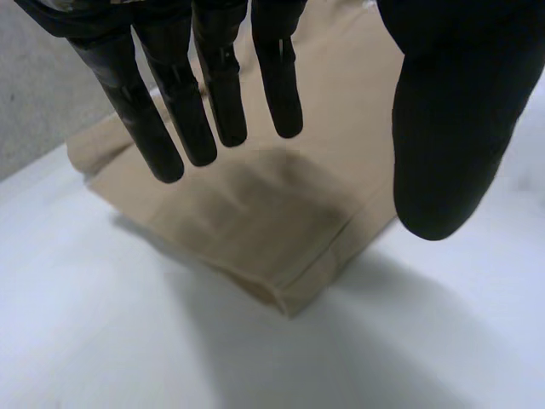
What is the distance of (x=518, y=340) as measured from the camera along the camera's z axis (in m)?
0.205

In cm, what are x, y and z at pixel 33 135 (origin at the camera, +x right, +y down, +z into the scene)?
(-42.0, -12.7, 58.0)

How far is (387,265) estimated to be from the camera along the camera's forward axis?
260 mm

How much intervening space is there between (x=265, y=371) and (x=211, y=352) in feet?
0.144

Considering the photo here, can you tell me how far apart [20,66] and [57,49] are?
0.063 metres

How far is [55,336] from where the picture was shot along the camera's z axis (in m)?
0.287

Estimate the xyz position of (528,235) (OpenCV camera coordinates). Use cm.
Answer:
(19.1, 2.1, 24.8)

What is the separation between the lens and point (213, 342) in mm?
249

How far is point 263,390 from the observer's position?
21.7 centimetres

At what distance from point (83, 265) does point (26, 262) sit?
81 mm

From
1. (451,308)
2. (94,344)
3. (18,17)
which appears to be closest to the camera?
(451,308)

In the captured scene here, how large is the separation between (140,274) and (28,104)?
1.479ft

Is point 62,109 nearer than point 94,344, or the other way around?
point 94,344

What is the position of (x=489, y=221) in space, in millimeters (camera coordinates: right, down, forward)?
(171, 11, 263)

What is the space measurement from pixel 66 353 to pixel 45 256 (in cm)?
13.9

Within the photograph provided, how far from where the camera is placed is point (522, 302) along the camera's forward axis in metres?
0.218

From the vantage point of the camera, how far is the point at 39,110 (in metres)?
0.574

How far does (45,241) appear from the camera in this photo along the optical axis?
0.381 meters

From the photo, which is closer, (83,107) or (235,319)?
(235,319)

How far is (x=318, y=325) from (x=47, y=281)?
0.916 feet

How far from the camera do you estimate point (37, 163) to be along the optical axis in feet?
1.852

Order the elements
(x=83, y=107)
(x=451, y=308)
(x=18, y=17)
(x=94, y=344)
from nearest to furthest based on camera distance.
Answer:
(x=451, y=308) → (x=94, y=344) → (x=18, y=17) → (x=83, y=107)

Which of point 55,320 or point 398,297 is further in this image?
point 55,320
